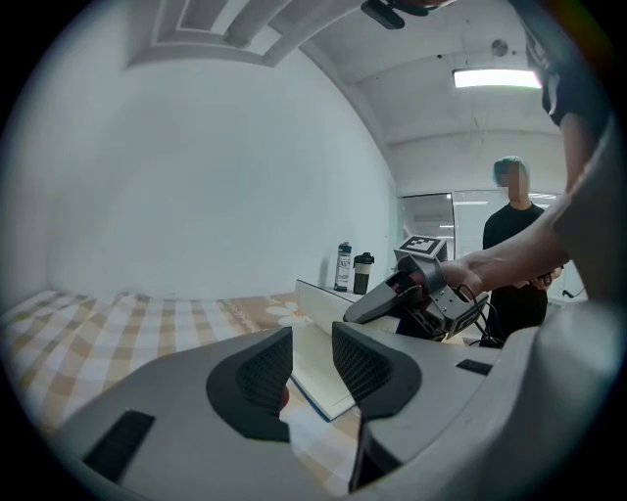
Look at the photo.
Q: How much distance separates the camera from the notebook at (x=318, y=368)? A rough figure will do.
A: approx. 18 centimetres
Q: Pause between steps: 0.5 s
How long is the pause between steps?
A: The pause between steps is 0.5 s.
Q: Please give distance of the notebook at (x=318, y=368) from the spot at (x=246, y=294). A rough figure will do.
A: approx. 35 centimetres
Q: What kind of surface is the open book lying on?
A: It is lying on a surface covered with a tan and white checkered cloth.
Q: How far away does the spot at (x=356, y=271) sit from the point where this was shot? A rough figure will do.
A: approx. 69 centimetres
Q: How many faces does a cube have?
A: A cube has six faces.
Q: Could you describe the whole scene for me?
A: A fisheye view looks past a gripper's dark fingers at an open notebook lying on a checkered tablecloth. An arm reaches in from the right with another gripper device, and two bottles stand near a plain white wall. Further back, a person in a black top stands in a brightly lit room.
Q: Please verify whether the lens is less than 100 centimetres from the spot at (x=274, y=197).
A: yes
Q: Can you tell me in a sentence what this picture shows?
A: A gripper with dark ridged fingers is held over an open notebook on a checkered cloth, while a person in black stands in the background.
